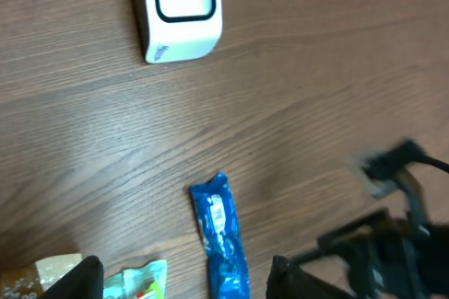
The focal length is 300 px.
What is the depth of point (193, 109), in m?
0.400
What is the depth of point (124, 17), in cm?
37.5
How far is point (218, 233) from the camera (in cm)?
38.1
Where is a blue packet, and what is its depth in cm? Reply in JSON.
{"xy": [211, 193], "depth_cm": 38.3}
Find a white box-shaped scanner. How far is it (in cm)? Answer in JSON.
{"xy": [181, 23], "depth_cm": 33.0}
